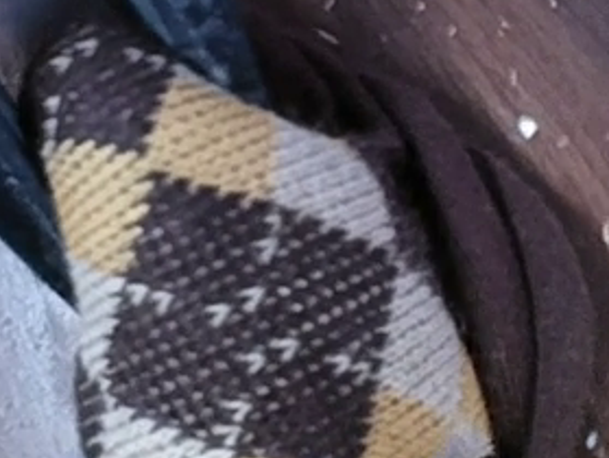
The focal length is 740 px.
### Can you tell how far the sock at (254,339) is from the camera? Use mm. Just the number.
73

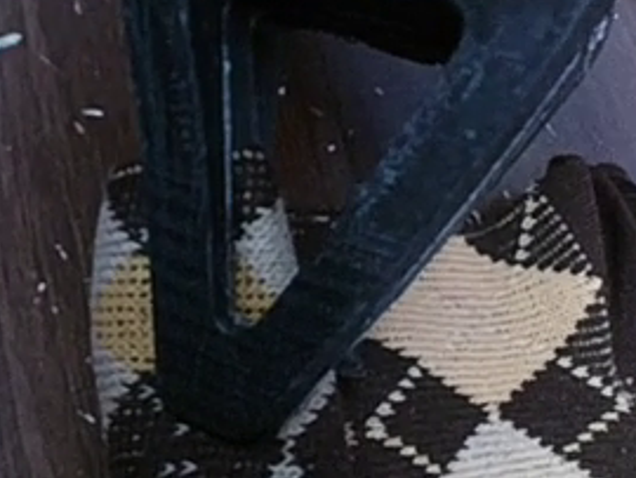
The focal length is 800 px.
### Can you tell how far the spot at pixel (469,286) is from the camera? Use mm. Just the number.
146

